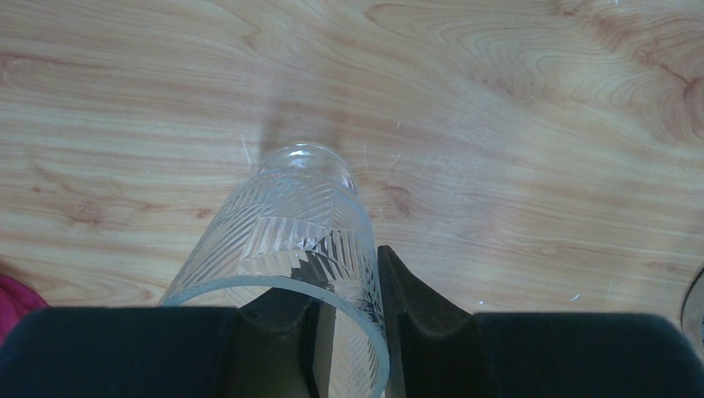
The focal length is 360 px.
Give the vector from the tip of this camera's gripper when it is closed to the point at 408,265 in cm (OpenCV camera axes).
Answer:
(3.2, 2.1, 7.7)

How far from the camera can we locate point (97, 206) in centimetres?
20.3

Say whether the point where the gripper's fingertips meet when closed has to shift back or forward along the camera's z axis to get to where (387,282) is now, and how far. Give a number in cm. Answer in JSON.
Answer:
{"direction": "back", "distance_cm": 5.3}

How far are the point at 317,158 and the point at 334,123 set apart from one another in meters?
0.02

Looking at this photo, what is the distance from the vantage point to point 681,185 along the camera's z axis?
0.20m

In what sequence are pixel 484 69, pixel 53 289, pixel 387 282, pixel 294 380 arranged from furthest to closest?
pixel 53 289
pixel 484 69
pixel 387 282
pixel 294 380

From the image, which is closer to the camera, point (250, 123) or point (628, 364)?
point (628, 364)

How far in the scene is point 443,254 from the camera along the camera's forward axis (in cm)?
22.3

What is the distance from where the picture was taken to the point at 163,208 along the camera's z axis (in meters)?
0.20

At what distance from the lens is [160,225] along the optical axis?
0.688 feet

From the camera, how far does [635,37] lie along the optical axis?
0.17 m

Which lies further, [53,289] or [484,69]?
[53,289]

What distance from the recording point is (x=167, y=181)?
0.20m

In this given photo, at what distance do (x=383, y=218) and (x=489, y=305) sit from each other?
0.332ft

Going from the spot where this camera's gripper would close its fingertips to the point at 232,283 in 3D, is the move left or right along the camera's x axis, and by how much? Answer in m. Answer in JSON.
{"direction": "left", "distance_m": 0.030}

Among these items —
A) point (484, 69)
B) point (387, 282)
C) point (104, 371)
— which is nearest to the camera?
point (104, 371)

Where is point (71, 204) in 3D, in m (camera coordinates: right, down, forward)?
(-0.164, 0.001, 0.202)

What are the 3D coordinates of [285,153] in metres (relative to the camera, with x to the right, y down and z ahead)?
(-0.039, -0.026, 0.190)

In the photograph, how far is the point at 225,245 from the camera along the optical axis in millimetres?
98

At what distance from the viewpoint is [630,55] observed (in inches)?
6.77

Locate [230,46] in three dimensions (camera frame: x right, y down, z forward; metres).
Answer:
(-0.060, -0.074, 0.167)

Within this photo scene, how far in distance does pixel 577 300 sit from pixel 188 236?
0.844ft

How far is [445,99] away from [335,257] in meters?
0.12

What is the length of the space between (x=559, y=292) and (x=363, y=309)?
0.20 m

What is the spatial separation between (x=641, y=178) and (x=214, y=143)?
23.8 cm

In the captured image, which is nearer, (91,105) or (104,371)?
(104,371)

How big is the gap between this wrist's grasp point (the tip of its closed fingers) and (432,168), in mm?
73
